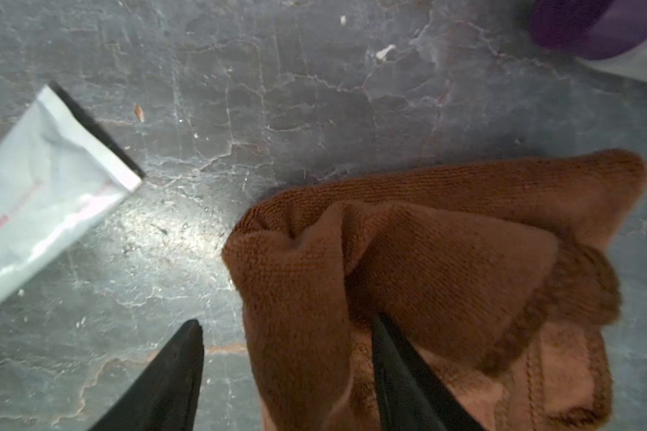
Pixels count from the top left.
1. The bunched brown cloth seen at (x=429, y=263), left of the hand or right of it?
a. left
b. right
b. right
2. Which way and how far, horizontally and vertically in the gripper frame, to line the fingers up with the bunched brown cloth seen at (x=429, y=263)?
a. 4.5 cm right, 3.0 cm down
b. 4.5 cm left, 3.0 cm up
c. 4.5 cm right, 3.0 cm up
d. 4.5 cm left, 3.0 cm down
c. 4.5 cm right, 3.0 cm up
